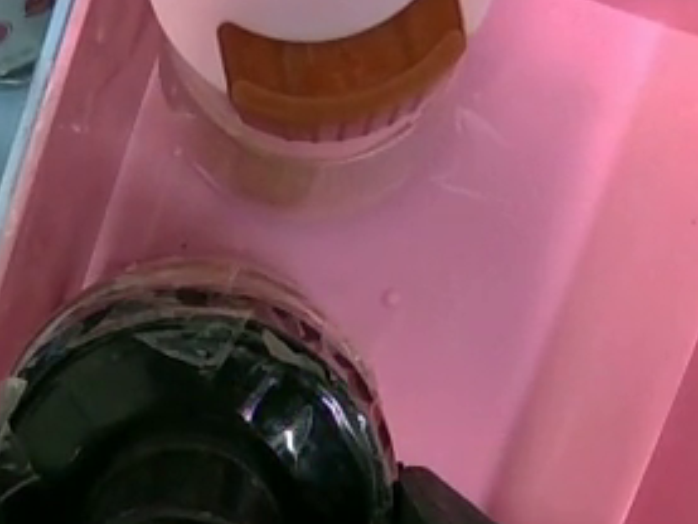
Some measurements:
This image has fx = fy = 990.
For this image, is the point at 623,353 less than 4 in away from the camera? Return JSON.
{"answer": false}
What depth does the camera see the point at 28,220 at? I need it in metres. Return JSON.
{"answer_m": 0.170}
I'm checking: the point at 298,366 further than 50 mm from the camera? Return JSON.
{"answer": true}
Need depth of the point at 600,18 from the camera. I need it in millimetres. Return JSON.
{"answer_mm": 243}
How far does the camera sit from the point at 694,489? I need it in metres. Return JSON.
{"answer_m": 0.218}
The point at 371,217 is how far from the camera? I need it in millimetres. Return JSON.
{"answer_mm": 239}
